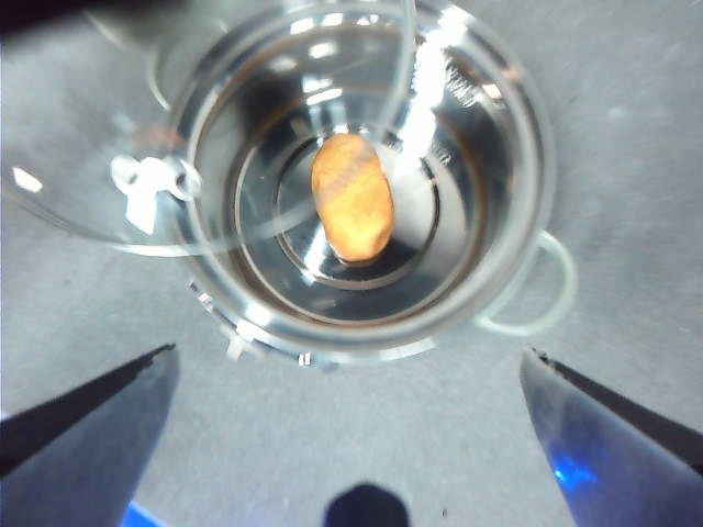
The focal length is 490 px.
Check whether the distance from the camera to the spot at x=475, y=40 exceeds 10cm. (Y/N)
Y
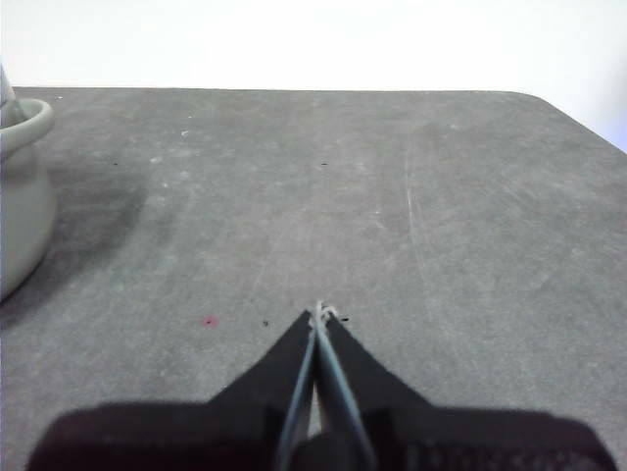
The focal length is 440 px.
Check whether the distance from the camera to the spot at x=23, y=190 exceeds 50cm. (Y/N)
N
